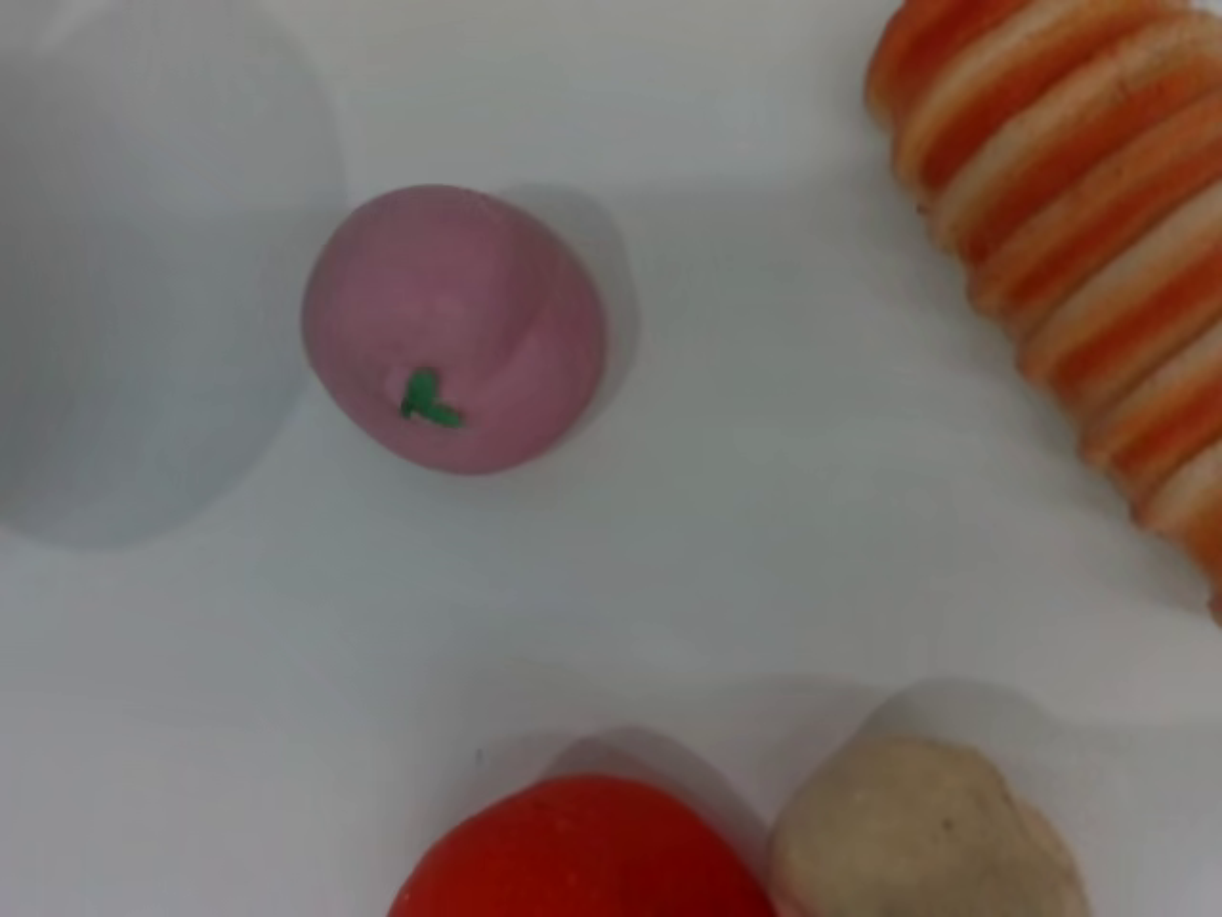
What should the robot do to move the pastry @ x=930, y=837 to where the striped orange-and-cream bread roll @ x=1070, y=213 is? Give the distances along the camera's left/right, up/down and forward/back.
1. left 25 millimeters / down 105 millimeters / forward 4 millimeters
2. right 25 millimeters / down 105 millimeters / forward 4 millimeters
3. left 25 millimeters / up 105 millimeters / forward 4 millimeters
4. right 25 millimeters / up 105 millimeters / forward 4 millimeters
4. right 25 millimeters / up 105 millimeters / forward 4 millimeters
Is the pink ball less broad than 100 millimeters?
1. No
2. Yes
2. Yes
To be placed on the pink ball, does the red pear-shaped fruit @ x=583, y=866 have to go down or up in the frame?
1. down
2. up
2. up
